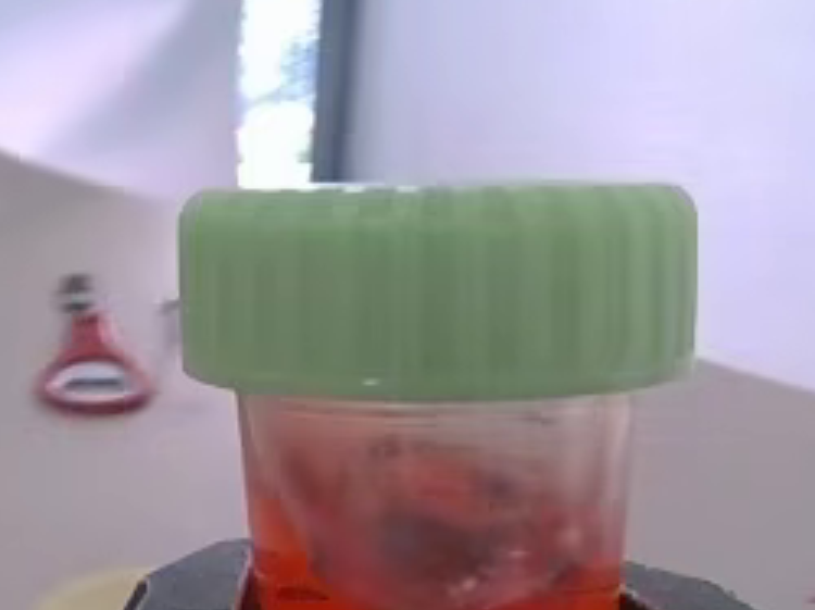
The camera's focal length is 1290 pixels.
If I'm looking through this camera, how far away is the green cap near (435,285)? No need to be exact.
0.07 m

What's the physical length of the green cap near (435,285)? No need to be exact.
0.03 m

